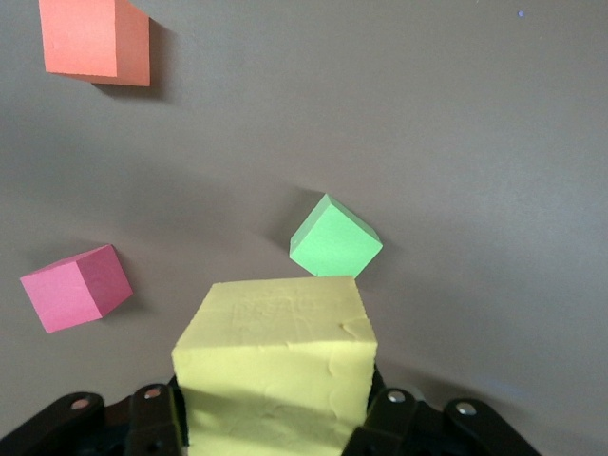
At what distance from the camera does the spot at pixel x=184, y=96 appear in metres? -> 0.351 m
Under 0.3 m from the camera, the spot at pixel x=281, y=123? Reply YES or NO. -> NO
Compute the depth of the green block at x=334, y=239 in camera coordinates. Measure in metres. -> 0.319 m
